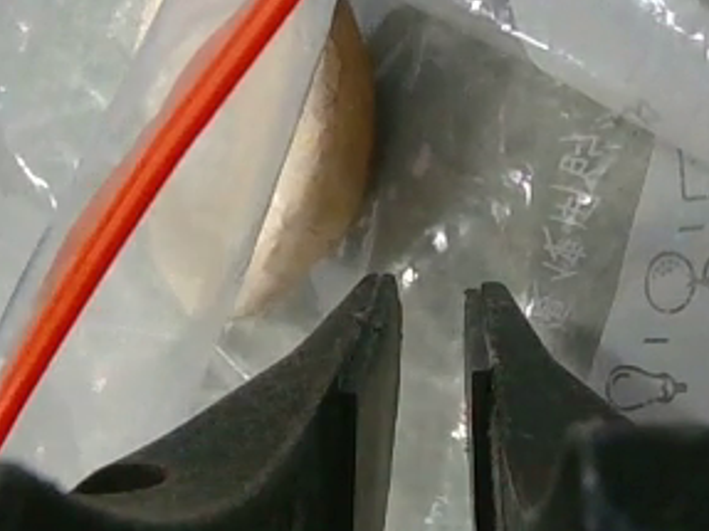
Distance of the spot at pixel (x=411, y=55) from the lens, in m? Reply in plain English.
In camera coordinates, the spot at pixel (x=411, y=55) has a depth of 0.181 meters.
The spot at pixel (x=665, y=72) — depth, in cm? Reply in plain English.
Looking through the camera, the spot at pixel (x=665, y=72) is about 13.1 centimeters away.
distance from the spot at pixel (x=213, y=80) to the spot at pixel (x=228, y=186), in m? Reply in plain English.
The spot at pixel (x=228, y=186) lies at a distance from the spot at pixel (x=213, y=80) of about 0.018 meters.
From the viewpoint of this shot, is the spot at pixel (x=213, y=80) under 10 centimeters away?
no
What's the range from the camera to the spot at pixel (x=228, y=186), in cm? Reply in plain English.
Seen from the camera, the spot at pixel (x=228, y=186) lies at a depth of 17.1 centimeters.
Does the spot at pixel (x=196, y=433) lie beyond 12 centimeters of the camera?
no
